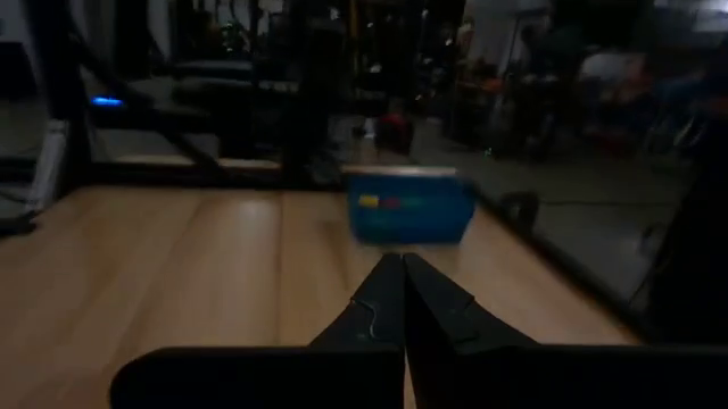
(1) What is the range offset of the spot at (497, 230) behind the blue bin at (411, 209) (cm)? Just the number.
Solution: 10.9
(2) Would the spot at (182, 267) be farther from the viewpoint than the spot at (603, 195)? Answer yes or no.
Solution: no
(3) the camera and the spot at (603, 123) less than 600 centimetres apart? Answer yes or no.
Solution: yes
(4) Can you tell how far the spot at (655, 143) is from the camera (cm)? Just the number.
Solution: 420.7
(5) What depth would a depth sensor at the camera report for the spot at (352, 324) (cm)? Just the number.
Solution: 6.5
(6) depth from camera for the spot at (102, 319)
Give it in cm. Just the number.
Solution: 34.7
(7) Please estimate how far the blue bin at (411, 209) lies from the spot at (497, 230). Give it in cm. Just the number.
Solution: 19.9
